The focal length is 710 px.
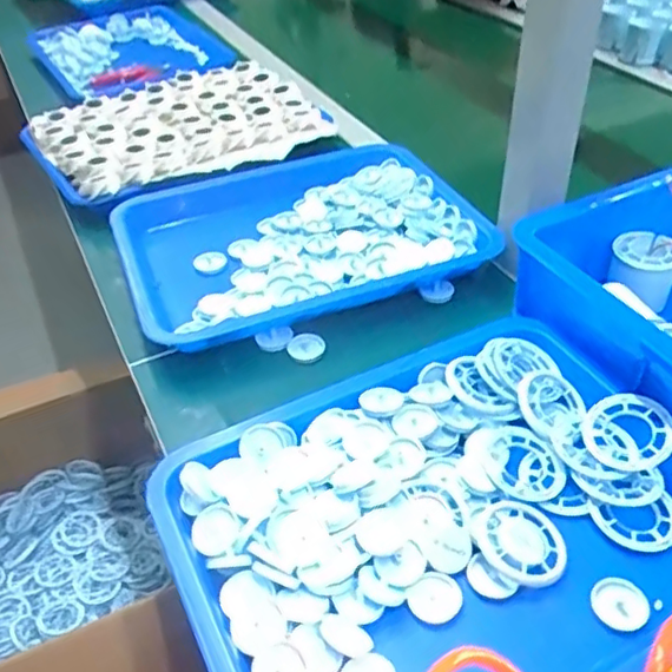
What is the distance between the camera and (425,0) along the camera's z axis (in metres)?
1.60

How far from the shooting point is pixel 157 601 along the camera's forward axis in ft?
2.56

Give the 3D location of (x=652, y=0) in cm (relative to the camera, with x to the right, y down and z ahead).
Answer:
(50.2, -53.2, 112.4)

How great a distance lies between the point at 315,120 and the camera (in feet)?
2.85

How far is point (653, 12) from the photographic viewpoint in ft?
3.56

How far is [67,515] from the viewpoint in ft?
3.50

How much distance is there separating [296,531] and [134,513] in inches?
28.84

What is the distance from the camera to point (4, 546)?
1044mm

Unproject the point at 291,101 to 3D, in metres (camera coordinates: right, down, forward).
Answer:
(-0.056, -0.298, 0.902)

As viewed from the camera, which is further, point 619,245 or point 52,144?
point 52,144

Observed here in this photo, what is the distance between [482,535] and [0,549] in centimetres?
85.5

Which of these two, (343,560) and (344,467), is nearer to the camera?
(343,560)

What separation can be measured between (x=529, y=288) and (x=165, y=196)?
41.0cm

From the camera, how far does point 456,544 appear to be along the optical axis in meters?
0.44

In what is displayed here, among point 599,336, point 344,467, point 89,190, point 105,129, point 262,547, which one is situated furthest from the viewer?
point 105,129

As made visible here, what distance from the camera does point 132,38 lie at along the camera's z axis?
123.2 cm

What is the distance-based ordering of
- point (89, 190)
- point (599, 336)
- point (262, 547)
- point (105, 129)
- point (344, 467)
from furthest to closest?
point (105, 129) → point (89, 190) → point (599, 336) → point (344, 467) → point (262, 547)

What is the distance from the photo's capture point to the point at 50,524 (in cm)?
105.4

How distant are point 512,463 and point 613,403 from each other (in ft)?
0.28

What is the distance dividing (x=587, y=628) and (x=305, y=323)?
31.8cm

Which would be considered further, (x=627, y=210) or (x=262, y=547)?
(x=627, y=210)

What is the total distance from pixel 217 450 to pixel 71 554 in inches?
26.60

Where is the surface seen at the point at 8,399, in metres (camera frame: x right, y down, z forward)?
(-0.515, 0.099, 1.114)
